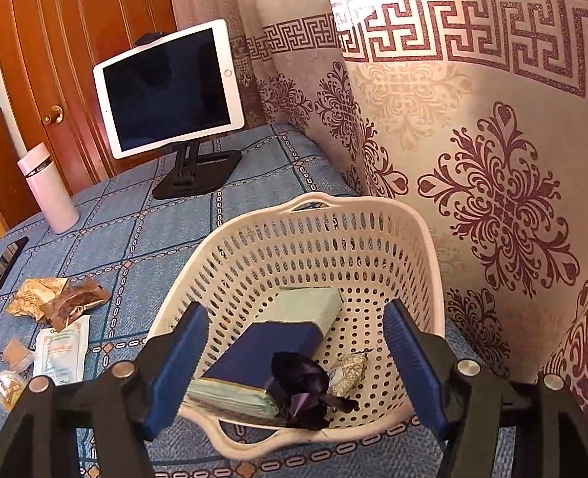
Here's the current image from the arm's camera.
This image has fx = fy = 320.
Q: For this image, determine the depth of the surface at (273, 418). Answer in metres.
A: Around 0.137 m.
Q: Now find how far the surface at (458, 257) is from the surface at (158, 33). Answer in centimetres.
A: Around 46.7 cm.
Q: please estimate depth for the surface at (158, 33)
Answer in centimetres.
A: Around 34.7 cm.
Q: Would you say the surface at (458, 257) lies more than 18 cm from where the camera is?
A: Yes.
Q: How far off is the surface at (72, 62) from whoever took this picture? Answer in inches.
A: Around 29.9 in.
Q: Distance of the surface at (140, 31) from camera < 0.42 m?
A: No.
